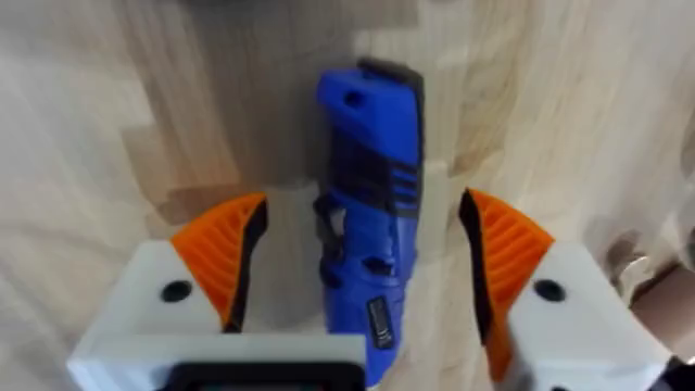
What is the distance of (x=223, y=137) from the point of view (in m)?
0.175

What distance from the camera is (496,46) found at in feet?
0.600

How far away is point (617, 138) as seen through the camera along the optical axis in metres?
0.238

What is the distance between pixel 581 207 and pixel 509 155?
0.085 metres

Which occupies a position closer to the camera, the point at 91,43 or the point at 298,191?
the point at 91,43

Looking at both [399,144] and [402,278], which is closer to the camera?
[399,144]

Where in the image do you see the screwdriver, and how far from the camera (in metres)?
(367, 206), 0.196 metres

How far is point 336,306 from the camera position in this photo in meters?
0.221

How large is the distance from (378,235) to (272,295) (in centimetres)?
8.4

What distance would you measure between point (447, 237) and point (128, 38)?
19.5cm

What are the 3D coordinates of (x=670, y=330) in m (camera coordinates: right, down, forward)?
(0.255, 0.113, 0.318)

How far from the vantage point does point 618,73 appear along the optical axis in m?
0.210

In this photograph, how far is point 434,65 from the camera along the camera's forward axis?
18.1 centimetres

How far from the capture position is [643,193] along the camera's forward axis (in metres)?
0.276

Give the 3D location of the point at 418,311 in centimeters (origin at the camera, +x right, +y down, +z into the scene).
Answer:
(4.8, 8.8, 28.7)

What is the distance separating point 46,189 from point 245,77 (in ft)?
0.322

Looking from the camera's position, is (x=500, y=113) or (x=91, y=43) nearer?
(x=91, y=43)

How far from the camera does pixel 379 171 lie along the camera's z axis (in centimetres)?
18.9
